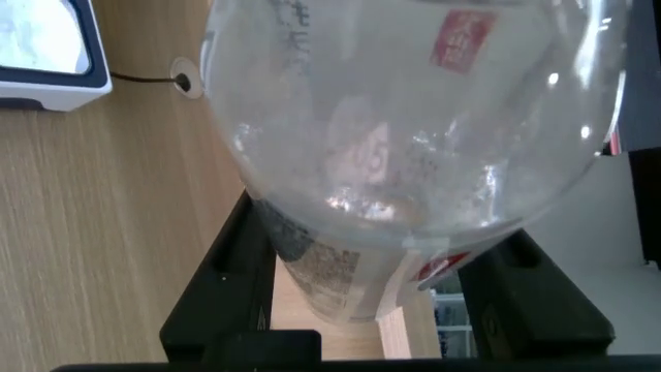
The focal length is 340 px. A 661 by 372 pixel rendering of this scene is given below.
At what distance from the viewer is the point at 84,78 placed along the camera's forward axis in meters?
0.27

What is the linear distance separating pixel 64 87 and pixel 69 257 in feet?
0.50

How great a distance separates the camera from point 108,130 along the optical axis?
35.7 centimetres

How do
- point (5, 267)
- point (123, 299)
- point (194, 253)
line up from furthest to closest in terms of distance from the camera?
1. point (194, 253)
2. point (123, 299)
3. point (5, 267)

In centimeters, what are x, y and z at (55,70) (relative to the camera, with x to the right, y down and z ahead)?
(-21.2, -8.8, 25.8)

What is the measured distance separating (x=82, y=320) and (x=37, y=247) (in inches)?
3.10

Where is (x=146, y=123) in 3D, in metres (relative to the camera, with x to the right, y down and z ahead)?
(-0.221, -0.073, 0.403)

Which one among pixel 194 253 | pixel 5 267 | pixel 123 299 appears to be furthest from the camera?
pixel 194 253

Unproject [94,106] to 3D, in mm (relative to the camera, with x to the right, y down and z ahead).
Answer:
(-243, -80, 345)

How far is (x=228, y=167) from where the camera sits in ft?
1.76

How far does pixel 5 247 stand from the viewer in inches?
10.41

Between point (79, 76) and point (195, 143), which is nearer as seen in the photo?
point (79, 76)

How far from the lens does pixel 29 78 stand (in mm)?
243

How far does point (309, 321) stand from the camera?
0.49 metres

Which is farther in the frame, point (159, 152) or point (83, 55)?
point (159, 152)

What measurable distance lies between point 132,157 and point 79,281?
0.14 metres

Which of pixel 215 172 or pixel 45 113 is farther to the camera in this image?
pixel 215 172

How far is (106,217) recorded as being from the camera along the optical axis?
34.3 cm

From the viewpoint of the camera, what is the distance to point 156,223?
39.6 cm

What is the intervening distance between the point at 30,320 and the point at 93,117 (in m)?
0.19

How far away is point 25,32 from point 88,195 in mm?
149

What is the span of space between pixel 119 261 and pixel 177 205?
10.1cm

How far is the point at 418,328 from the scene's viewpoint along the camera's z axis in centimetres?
33.3
